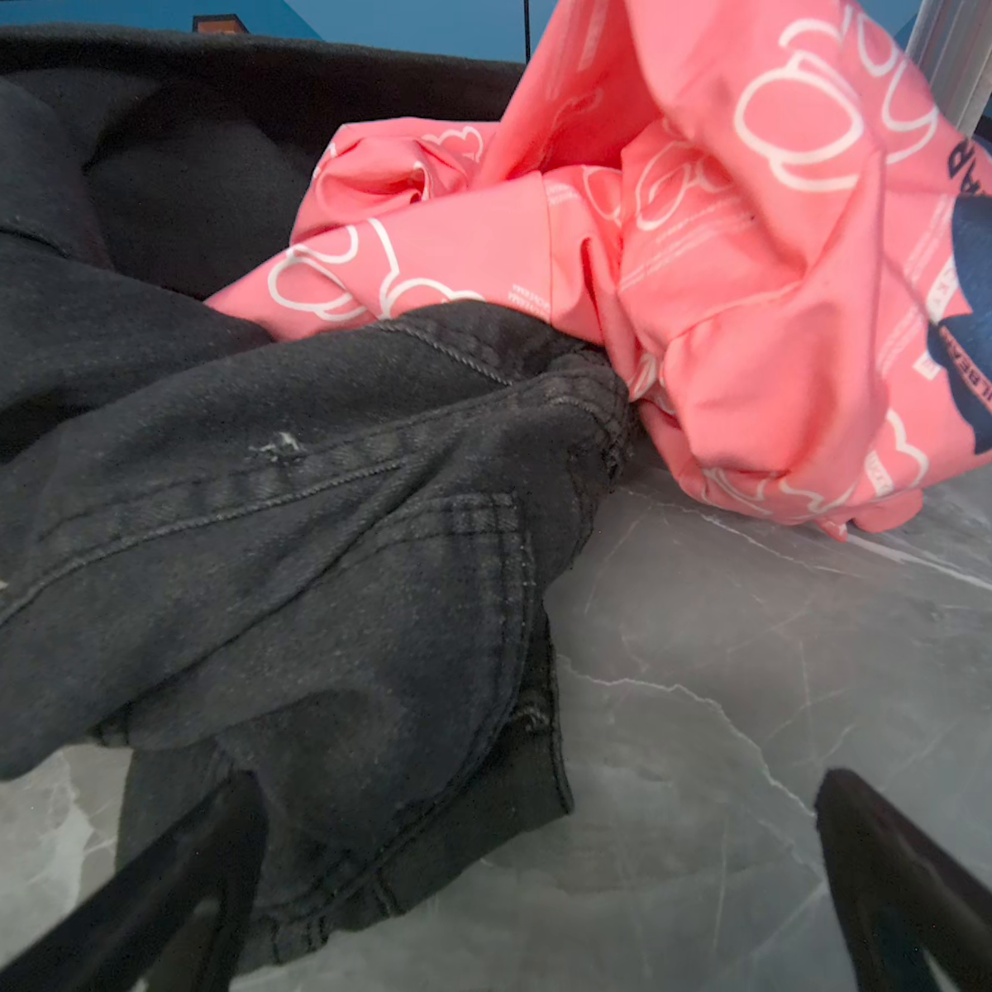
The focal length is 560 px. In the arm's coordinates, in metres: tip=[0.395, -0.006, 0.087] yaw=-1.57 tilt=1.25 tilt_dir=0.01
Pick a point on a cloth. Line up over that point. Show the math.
Cloth: at (798, 146)
Where the gripper would land: (544, 899)
Error right in the picture ≈ 0.054 m
Error up in the picture ≈ 0.089 m
Picture right, in the arm's axes = (cos(yaw), sin(yaw)) = (cos(-1.57), sin(-1.57)) = (0.001, -1.000)
Picture up, in the arm's axes = (-sin(yaw), cos(yaw)) = (1.000, 0.001)
Move = error right × picture right + error up × picture up = 0.054 × (0.001, -1.000) + 0.089 × (1.000, 0.001) = (0.089, -0.054) m
New position = tip + move = (0.395, -0.006) + (0.089, -0.054) = (0.484, -0.060) m
Distance to move = √(0.089² + (-0.054)²) = 0.104 m
Lined up to begin with (within 0.02 m)? 0.104 ≥ 0.02, so no
